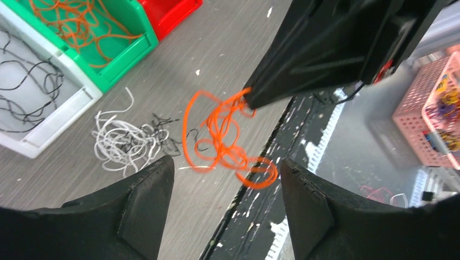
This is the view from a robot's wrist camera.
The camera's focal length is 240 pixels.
To move the green bin near (127, 54) toward the middle of the image, do I slide it left or right?
[A] right
[B] left
[A] right
Placing a thin print of this photo face up on a lightbox and looking down, which side would the green bin near (127, 54) appear on: left or right?
[A] left
[B] right
[A] left
If you stood in front of the camera looking at it, would the white bin near (59, 124) be on your left?
[A] no
[B] yes
[A] no
Compared with the right side of the image, does the left side show more or less of the white bin near (59, 124)?
[A] less
[B] more
[B] more
